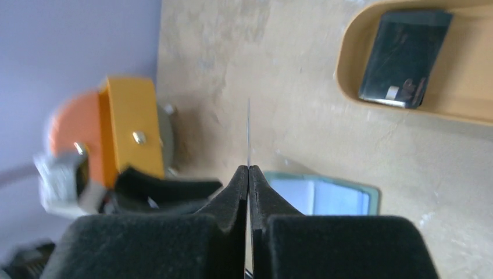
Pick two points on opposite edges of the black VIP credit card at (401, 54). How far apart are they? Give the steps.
Actual size ≈ 5.7 cm
Edges: (373, 46), (432, 64)
Size in pixels = √((432 − 373)² + (64 − 46)²) = 62 px
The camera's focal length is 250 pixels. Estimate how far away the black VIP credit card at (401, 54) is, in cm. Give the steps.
Distance from the camera = focal length × actual size / size in pixels = 250 × 5.7 / 62 = 23.0 cm
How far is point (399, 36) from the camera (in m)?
0.240
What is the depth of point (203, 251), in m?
0.033
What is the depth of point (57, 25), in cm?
56.6
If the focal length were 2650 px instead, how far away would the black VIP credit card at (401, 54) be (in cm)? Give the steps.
Distance from the camera = focal length × actual size / size in pixels = 2650 × 5.7 / 62 = 243.6 cm
